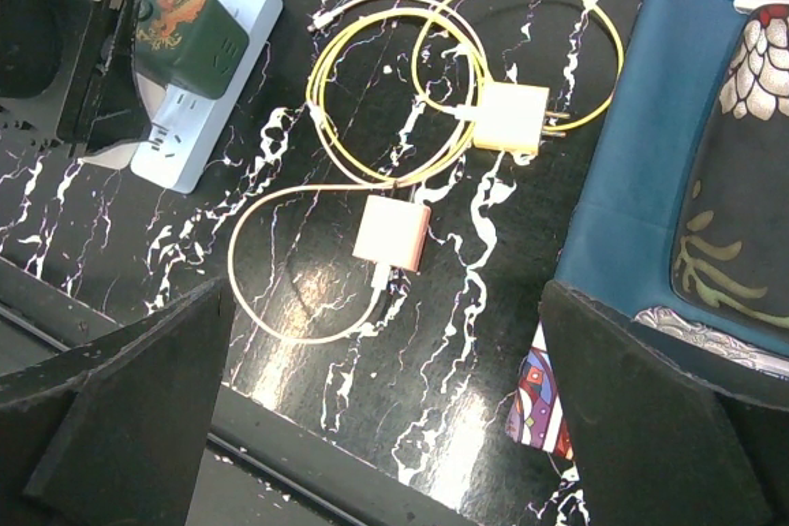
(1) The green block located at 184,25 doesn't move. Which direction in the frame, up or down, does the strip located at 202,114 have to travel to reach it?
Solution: up
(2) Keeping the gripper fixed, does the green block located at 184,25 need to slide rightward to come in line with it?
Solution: Yep.
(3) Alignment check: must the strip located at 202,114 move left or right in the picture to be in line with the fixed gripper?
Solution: right
